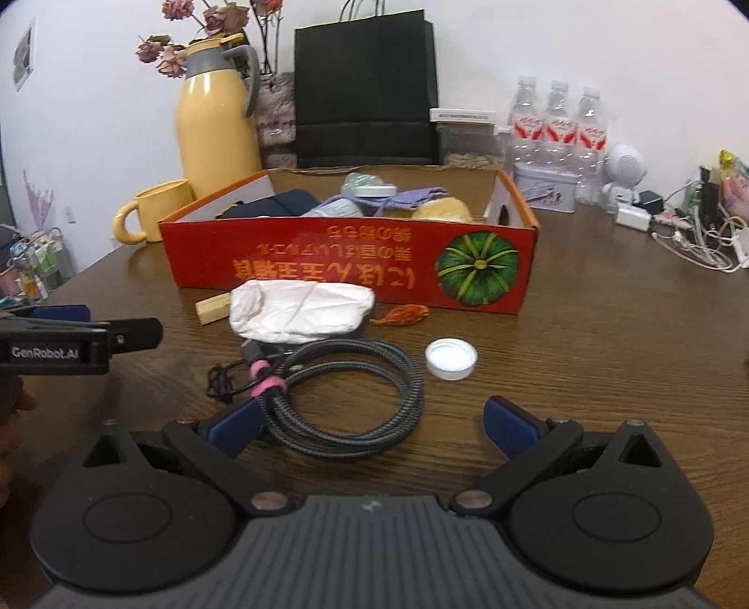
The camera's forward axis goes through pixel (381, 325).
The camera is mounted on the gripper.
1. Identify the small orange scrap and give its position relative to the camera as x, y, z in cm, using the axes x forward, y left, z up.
(24.5, -2.1, -0.1)
